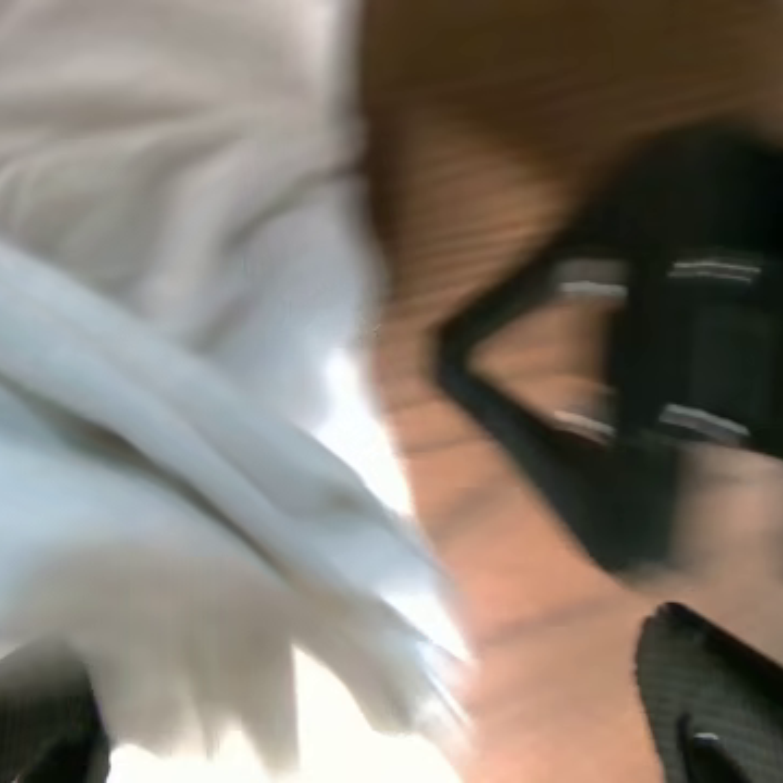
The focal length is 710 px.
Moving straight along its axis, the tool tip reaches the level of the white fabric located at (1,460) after 7.1 cm.
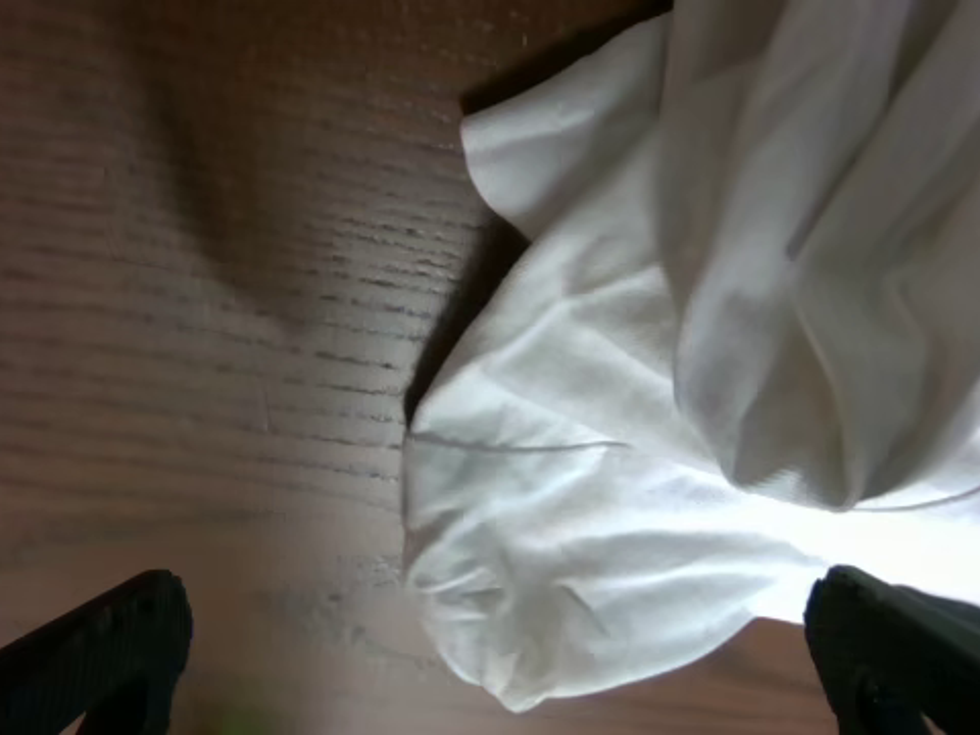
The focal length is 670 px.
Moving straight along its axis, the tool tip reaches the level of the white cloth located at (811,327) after 1.6 cm.
